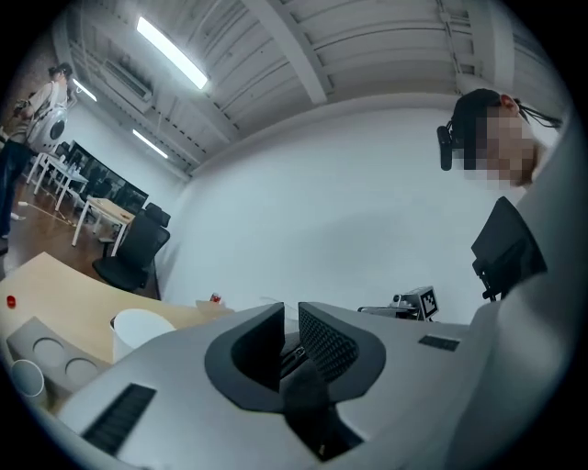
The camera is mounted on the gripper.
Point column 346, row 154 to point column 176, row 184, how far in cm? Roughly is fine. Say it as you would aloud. Five hundred seventy-four centimetres.
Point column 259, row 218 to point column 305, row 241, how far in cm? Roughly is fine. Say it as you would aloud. Forty-two centimetres.
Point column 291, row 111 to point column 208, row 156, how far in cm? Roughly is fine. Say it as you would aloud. Three hundred thirty-one centimetres.
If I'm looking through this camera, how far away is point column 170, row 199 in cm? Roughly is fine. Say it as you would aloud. Three hundred eighty-eight centimetres.
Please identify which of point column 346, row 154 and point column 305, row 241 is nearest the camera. Point column 305, row 241.
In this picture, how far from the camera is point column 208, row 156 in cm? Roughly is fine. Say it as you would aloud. Three hundred fifty-five centimetres.
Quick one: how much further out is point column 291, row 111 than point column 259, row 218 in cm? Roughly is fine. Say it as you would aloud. Sixty-eight centimetres.
